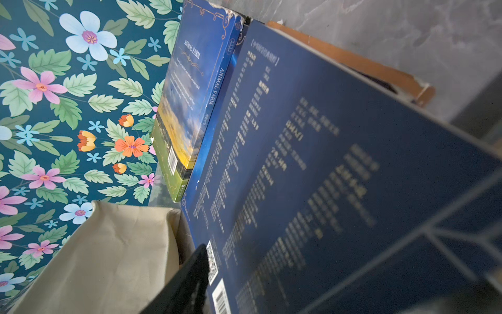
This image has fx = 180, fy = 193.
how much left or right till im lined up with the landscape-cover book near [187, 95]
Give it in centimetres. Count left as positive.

+8.1

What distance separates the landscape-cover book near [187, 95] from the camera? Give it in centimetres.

19.4

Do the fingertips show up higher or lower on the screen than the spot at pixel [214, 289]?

higher

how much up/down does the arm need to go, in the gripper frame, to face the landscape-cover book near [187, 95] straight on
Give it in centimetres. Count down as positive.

-5.4

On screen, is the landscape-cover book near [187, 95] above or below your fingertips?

above

